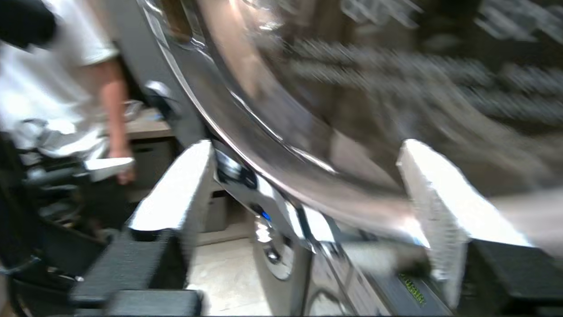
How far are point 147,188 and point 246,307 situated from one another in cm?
83.6

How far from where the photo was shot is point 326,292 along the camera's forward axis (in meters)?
0.822

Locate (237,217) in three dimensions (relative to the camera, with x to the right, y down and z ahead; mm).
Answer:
(-313, 412, 2069)

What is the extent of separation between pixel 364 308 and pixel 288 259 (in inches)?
22.45

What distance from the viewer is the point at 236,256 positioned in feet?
6.013

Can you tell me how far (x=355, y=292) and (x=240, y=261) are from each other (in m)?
1.282

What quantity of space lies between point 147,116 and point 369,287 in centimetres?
132.1

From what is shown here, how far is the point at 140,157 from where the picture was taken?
1.511m

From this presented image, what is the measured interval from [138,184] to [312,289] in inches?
44.71

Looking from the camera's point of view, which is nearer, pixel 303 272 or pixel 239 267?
pixel 303 272

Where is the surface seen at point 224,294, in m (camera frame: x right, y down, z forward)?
(-0.314, 0.749, 1.608)

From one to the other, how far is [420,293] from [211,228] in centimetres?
164.9

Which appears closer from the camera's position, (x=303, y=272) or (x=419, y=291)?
(x=419, y=291)

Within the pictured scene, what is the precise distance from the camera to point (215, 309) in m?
1.495

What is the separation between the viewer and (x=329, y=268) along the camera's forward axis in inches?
30.44

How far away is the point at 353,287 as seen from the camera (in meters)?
0.650

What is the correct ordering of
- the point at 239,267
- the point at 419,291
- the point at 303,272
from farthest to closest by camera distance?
the point at 239,267, the point at 303,272, the point at 419,291

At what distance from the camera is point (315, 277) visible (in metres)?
0.888

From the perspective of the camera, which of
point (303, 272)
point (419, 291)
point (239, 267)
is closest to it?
point (419, 291)

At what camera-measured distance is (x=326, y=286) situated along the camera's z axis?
81.4cm

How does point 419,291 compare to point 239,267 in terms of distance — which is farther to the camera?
point 239,267

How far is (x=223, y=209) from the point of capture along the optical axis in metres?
1.867

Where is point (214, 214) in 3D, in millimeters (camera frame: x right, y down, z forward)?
(-427, 357, 1859)
